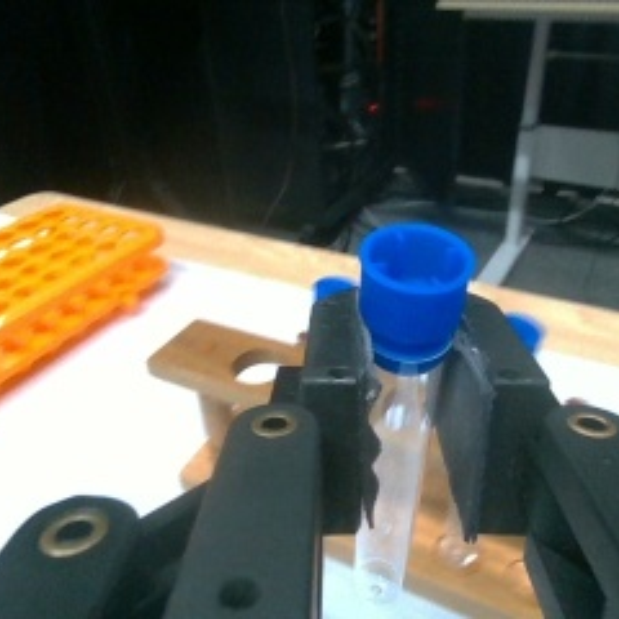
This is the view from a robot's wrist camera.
For a two-finger grasp, how wide is the blue cap at 416,256? Use millimetres. Answer in JSON.

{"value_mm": 15}

